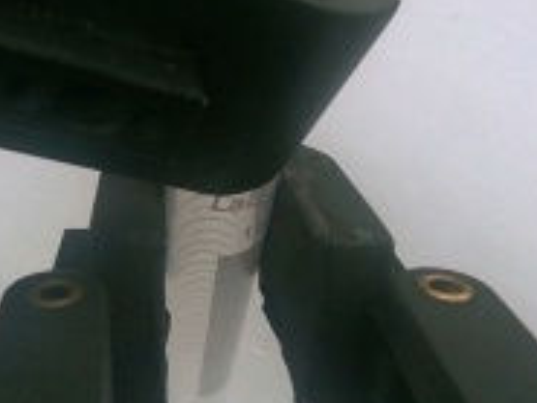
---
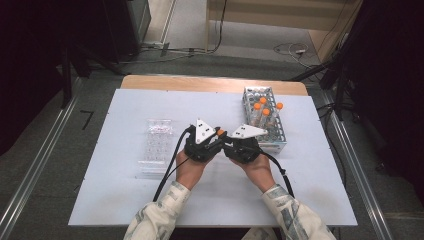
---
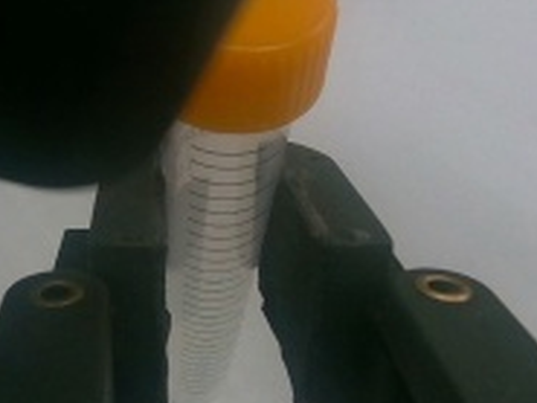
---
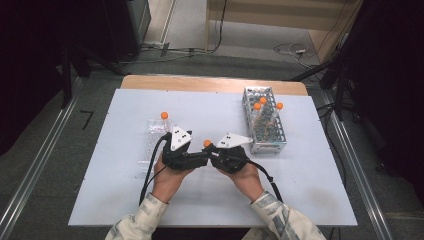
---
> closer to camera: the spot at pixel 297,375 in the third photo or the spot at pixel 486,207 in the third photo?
The spot at pixel 297,375 in the third photo.
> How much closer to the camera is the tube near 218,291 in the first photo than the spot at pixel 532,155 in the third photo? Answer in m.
0.134 m.
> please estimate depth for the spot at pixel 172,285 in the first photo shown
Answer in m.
~0.095 m.
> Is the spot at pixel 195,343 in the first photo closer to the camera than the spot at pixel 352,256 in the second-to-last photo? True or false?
False.
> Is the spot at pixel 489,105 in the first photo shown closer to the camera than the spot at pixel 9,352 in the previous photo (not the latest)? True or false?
False.
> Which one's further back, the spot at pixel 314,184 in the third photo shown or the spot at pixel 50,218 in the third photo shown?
The spot at pixel 50,218 in the third photo shown.
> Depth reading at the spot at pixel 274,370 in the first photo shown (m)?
~0.180 m.
